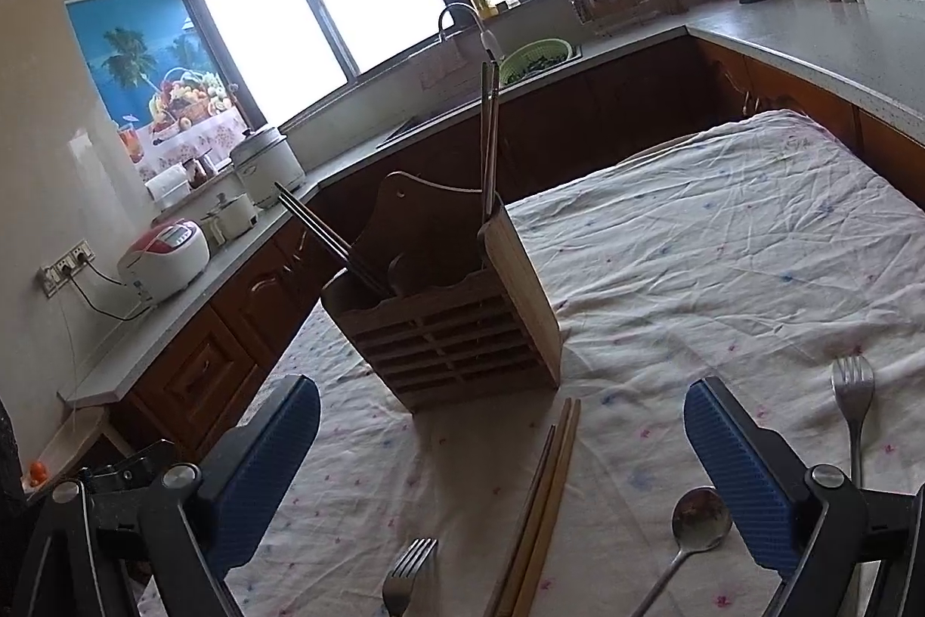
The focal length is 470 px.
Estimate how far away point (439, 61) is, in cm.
191.5
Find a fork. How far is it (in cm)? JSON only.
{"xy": [398, 586], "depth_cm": 22.6}
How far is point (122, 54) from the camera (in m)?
1.52
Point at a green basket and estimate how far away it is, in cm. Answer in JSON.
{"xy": [554, 50], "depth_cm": 163.3}
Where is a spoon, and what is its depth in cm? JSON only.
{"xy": [700, 521], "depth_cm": 19.2}
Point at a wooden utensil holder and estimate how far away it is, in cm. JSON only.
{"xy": [470, 323], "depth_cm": 32.5}
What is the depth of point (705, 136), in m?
0.58
